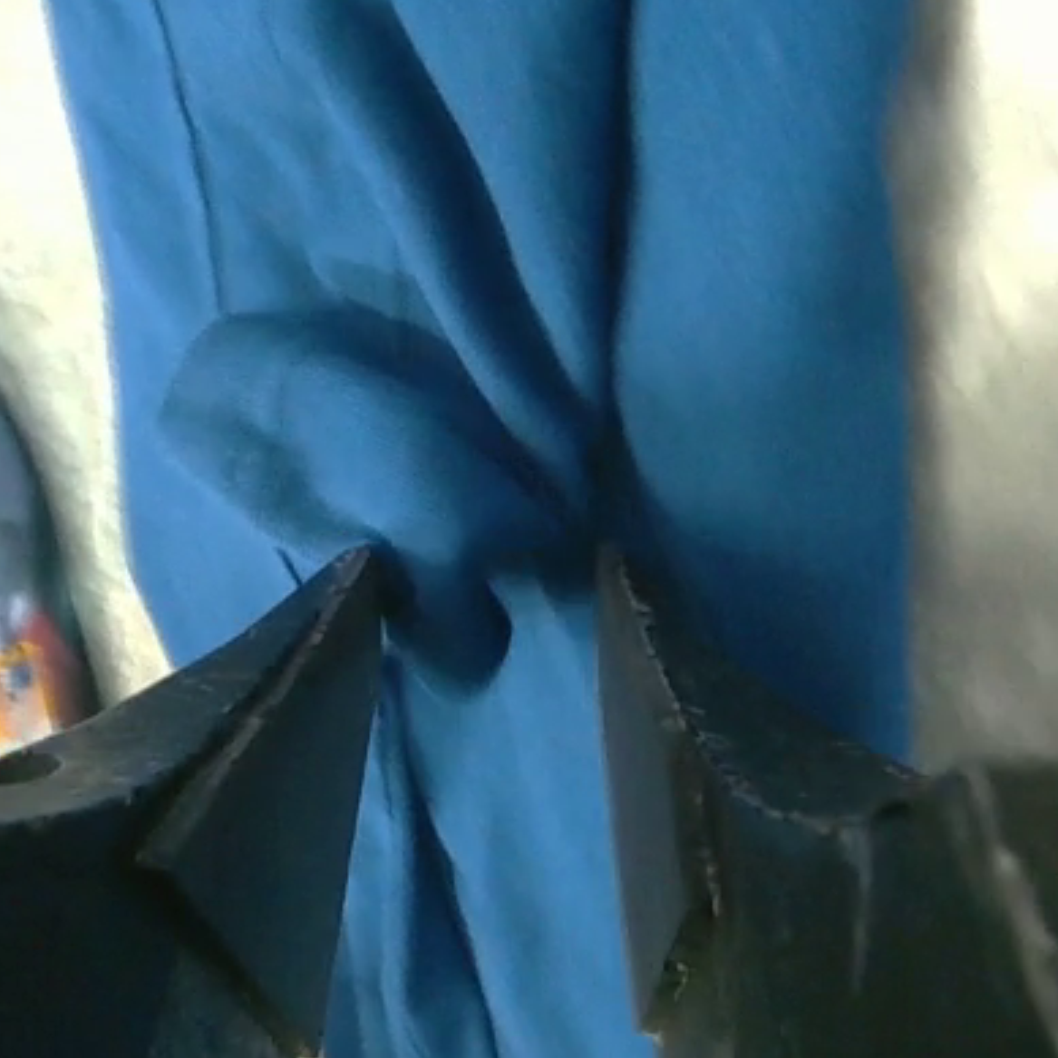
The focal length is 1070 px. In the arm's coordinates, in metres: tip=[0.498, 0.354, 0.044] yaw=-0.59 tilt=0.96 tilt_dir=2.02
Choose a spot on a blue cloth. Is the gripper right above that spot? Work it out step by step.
Blue cloth: at (480, 107)
Spot straight below the gripper: (492, 572)
Gap right in the picture ~ 0.000 m
Gap up in the picture ~ 0.063 m
Picture right, in the arm's axes = (cos(yaw), sin(yaw)) = (cos(-0.59), sin(-0.59)) = (0.831, -0.556)
Picture up, in the arm's axes = (-sin(yaw), cos(yaw)) = (0.556, 0.831)
Move = gap right * picture right + gap up * picture up = 0.000 * (0.831, -0.556) + 0.063 * (0.556, 0.831) = (0.035, 0.052) m
Goal = tip + move = (0.498, 0.354) + (0.035, 0.052) = (0.533, 0.406) m
Distance to move = sqrt(0.035**2 + 0.052**2) = 0.063 m
Lined up (within 0.02 m)? 0.063 >= 0.02, so no
